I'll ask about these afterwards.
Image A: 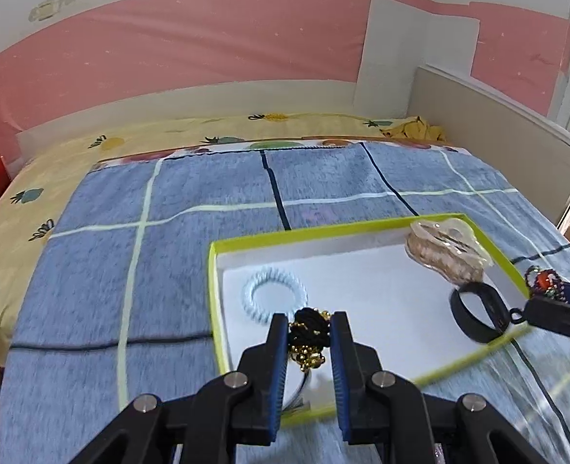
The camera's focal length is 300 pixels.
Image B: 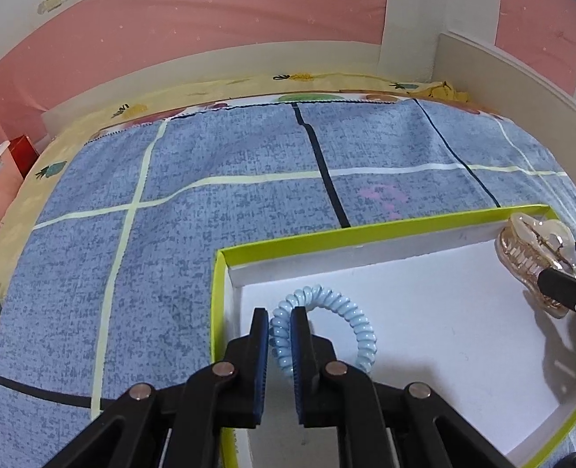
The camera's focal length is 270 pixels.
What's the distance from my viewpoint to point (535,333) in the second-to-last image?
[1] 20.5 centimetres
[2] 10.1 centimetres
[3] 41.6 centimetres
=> [1]
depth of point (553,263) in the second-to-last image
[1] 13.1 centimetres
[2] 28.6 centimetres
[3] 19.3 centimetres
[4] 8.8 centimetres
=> [2]
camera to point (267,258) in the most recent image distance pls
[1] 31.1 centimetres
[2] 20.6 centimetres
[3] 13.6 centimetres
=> [3]
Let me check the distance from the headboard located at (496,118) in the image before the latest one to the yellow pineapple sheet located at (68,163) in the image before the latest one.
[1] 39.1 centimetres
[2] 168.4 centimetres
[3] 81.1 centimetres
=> [2]
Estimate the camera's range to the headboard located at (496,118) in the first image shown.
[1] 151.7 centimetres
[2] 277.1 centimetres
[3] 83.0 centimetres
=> [3]
